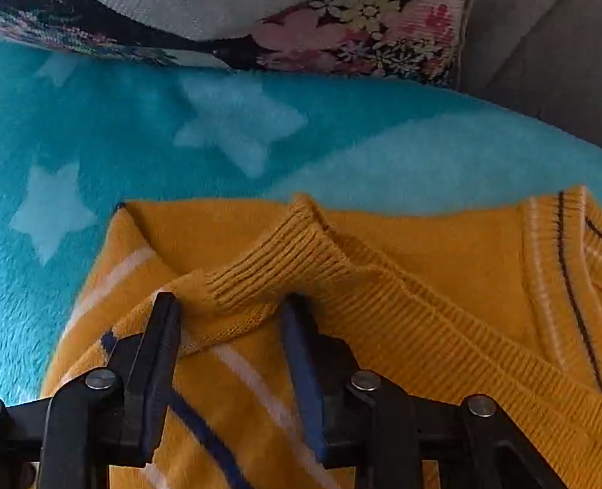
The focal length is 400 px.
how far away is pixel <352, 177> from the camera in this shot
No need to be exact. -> 147 mm
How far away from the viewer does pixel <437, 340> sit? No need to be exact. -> 104 mm
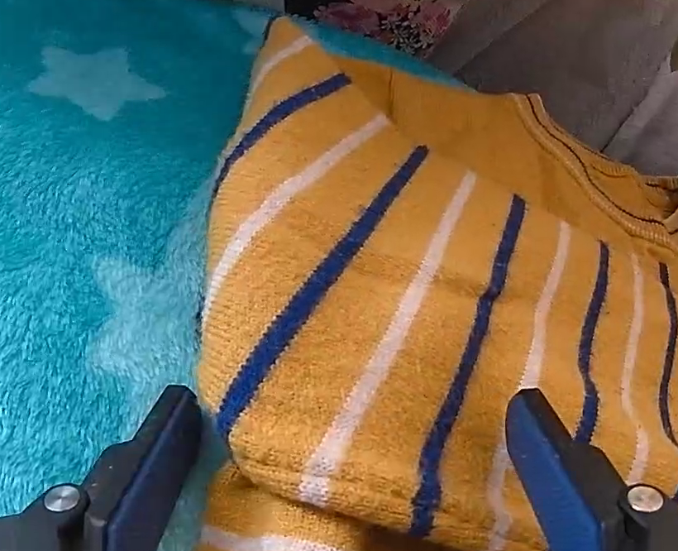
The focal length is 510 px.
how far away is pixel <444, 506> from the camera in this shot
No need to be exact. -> 93 mm
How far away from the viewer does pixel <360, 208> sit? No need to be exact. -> 142 mm
